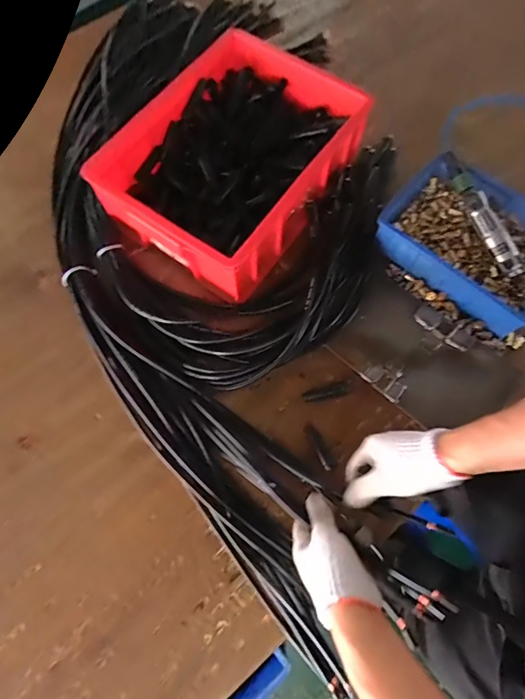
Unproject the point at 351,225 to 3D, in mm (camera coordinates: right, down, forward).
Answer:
(157, -219, 734)

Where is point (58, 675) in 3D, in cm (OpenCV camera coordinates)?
(-26.6, 42.7, 54.2)

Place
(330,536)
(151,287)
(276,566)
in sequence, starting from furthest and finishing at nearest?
(151,287)
(276,566)
(330,536)

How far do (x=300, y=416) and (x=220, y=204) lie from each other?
14.55 inches

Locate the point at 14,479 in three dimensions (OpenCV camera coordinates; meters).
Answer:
(-0.369, 0.194, 0.618)

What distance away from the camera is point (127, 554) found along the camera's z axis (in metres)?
0.593

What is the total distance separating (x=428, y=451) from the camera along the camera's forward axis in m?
0.442

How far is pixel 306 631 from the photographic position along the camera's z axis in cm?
53.6

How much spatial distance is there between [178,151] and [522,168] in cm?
68.7

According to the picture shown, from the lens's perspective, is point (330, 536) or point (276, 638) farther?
point (276, 638)

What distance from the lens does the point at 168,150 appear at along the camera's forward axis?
2.395 ft

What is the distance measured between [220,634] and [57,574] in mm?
242

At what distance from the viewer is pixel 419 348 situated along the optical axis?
68.3 cm

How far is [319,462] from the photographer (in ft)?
2.088

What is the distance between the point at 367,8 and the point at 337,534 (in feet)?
3.887

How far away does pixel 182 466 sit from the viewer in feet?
1.967

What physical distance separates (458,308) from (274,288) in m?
0.310

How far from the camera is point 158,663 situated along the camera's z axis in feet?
1.794

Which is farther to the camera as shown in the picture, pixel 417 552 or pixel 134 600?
pixel 417 552

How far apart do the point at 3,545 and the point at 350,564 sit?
486 mm

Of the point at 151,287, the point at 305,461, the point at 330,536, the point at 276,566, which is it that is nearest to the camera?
the point at 330,536

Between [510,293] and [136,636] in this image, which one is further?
[510,293]

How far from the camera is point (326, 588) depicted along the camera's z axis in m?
0.430
